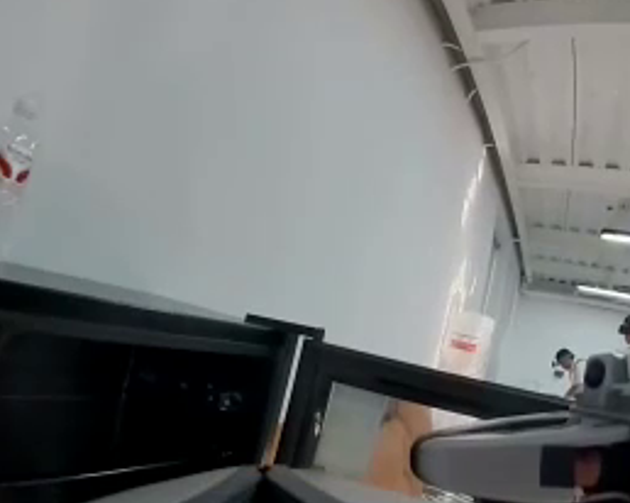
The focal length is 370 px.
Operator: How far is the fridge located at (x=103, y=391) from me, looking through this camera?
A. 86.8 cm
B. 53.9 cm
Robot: B. 53.9 cm
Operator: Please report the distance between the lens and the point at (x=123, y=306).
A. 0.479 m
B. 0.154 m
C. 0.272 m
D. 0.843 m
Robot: C. 0.272 m
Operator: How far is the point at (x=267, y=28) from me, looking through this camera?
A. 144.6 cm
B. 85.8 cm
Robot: B. 85.8 cm
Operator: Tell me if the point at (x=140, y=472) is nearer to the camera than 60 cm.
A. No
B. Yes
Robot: B. Yes
